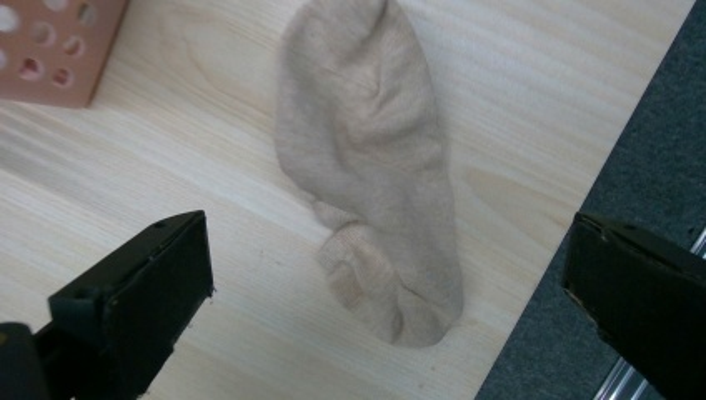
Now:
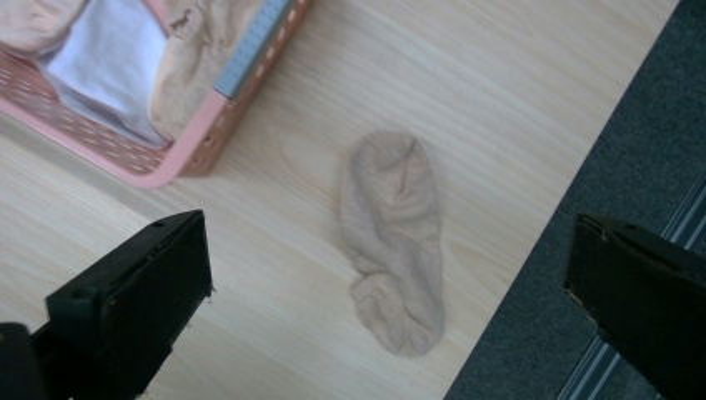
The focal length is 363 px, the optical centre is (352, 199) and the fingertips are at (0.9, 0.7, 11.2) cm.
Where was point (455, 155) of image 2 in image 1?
[463, 27]
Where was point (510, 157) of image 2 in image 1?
[557, 18]
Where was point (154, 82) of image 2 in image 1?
out of view
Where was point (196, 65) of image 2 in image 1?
out of view
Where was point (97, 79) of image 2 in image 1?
out of view
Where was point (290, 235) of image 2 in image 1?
[220, 181]
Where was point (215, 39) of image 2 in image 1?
out of view
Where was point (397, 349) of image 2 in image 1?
[392, 337]
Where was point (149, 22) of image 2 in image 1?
out of view
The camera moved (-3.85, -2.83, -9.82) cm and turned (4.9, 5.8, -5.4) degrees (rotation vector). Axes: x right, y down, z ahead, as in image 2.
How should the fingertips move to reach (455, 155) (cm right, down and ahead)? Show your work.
Same point in image 1: (463, 27)
Lens distortion: small
With the camera's turn undone = (463, 27) rotated by (-4.9, -5.8, 5.4) degrees = (434, 76)
Parallax in y = 76 - 155 = -79 px
Pixels from centre = 76 - 199 = -123 px
Depth = (focal length × move down - pixels from centre × move ahead) / parallax = (363 × (-2.83) - (-123) × (-9.82)) / (-79) = (-1027.29 - 1207.86) / (-79) = -2235.15 / (-79) = 28.3 cm
Right of the camera = (x - centre x) × depth / focal length = (455 - 352) × 28.3 / 363 = 8.0 cm
Down from the camera = (y - centre y) × depth / focal length = (155 - 199) × 28.3 / 363 = -3.4 cm
Offset = (right, down, depth) - fingertips = (8.0, -3.4, 28.3) - (0.9, 0.7, 11.2) = (7.1, -4.1, 17.1) cm
Between the fingers? no
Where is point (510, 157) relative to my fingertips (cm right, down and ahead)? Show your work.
Same point in image 1: (557, 18)
Lens distortion: small
With the camera's turn undone = (557, 18) rotated by (-4.9, -5.8, 5.4) degrees = (518, 80)
Parallax in y = 80 - 157 = -77 px
Pixels from centre = 80 - 199 = -119 px
Depth = (focal length × move down - pixels from centre × move ahead) / parallax = (363 × (-2.83) - (-119) × (-9.82)) / (-77) = (-1027.29 - 1168.58) / (-77) = -2195.87 / (-77) = 28.5 cm
Right of the camera = (x - centre x) × depth / focal length = (510 - 352) × 28.5 / 363 = 12.4 cm
Down from the camera = (y - centre y) × depth / focal length = (157 - 199) × 28.5 / 363 = -3.3 cm
Offset = (right, down, depth) - fingertips = (12.4, -3.3, 28.5) - (0.9, 0.7, 11.2) = (11.5, -4.0, 17.3) cm
Between the fingers? no
